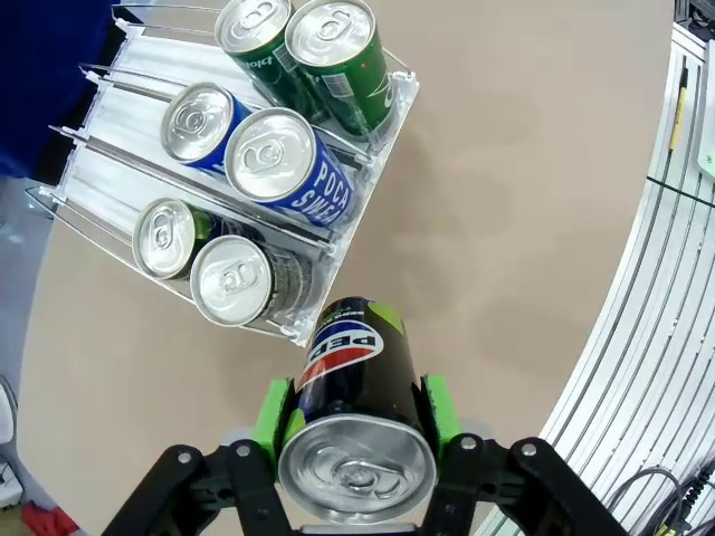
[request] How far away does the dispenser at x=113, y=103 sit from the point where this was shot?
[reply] About 38.9 cm
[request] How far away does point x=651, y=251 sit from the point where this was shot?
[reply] About 40.9 cm
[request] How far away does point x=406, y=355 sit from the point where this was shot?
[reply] About 17.2 cm
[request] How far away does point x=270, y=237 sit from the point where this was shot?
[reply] About 34.6 cm
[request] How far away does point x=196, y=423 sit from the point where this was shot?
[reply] About 36.4 cm
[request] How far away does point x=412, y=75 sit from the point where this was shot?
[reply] About 32.0 cm
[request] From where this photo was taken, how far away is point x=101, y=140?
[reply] About 39.1 cm
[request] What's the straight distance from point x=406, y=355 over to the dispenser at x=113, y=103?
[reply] About 44.9 cm
